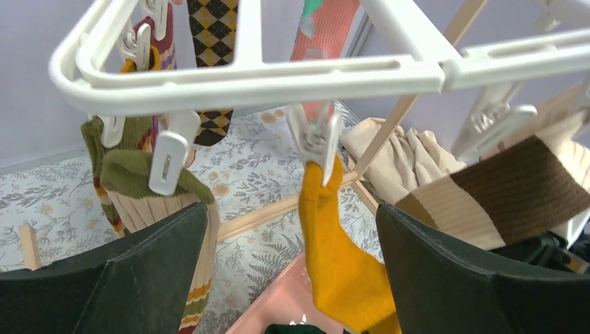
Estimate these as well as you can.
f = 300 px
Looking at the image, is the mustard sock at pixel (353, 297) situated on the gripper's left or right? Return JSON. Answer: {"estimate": "right"}
